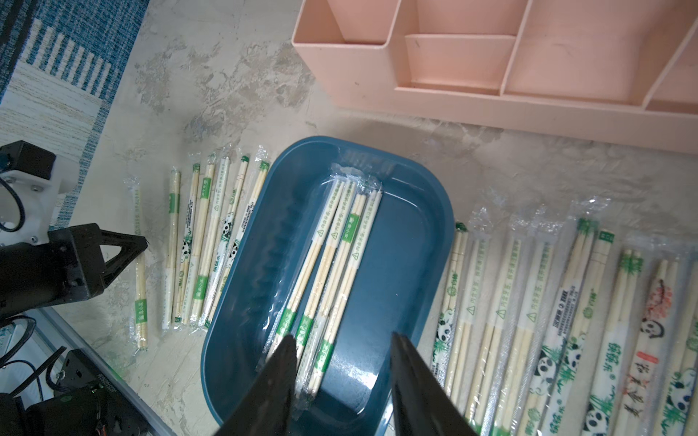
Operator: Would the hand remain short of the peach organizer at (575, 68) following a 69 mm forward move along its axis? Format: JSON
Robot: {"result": true}
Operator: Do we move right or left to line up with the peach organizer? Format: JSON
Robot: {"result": "right"}
